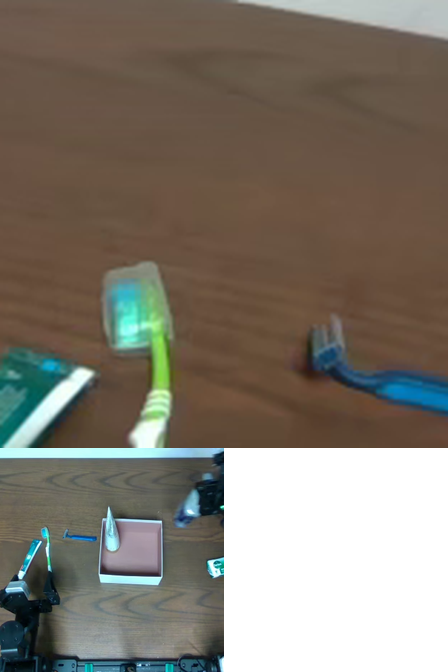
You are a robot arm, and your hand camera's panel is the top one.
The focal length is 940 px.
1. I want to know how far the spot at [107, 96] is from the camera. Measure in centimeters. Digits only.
48.0
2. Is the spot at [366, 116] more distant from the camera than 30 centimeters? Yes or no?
Yes.
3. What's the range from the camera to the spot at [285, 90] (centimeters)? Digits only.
51.7
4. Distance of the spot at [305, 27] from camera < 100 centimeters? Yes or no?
Yes.
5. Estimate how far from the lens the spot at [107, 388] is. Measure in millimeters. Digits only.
323
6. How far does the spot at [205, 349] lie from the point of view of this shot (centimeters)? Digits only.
34.6
